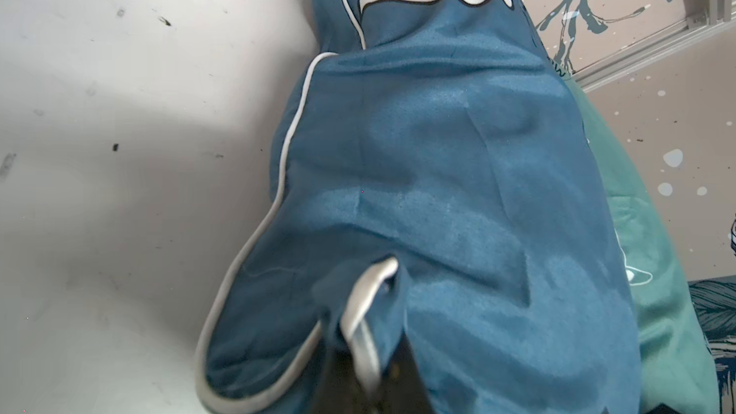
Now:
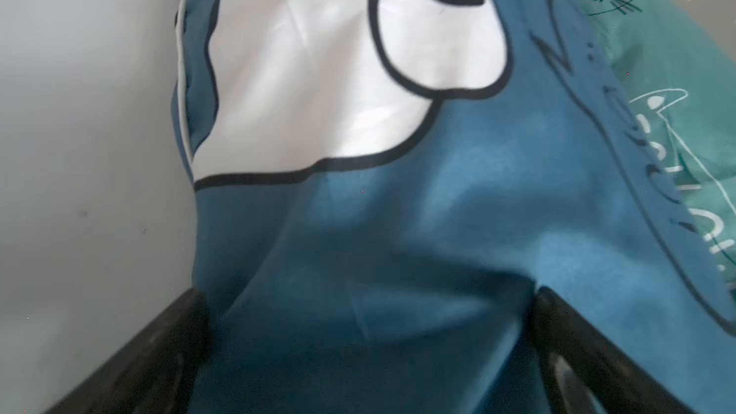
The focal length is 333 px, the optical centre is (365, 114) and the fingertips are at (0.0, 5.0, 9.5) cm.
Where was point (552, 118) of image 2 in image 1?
[526, 30]
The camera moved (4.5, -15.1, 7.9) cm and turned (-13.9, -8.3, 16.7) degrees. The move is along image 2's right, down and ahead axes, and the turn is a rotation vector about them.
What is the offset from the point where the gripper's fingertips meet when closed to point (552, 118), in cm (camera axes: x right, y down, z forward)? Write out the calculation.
Same point in image 1: (526, 30)
Lens distortion: small
With the camera's turn undone = (526, 30) rotated by (13.9, 8.3, -16.7) degrees = (563, -137)
Parallax in y = -137 - 118 = -255 px
Pixels from centre = -137 - 114 = -251 px
Depth = (focal length × move down - pixels from centre × move ahead) / parallax = (333 × (-15.1) - (-251) × 7.9) / (-255) = (-5028.3 - (-1982.9)) / (-255) = -3045.4 / (-255) = 11.9 cm
Right of the camera = (x - centre x) × depth / focal length = (552 - 365) × 11.9 / 333 = 6.7 cm
Down from the camera = (y - centre y) × depth / focal length = (118 - 114) × 11.9 / 333 = 0.1 cm
Offset = (right, down, depth) - fingertips = (6.7, 0.1, 11.9) - (0.0, 5.0, 9.5) = (6.7, -4.9, 2.4) cm
Would the fingertips close on that exact spot? no
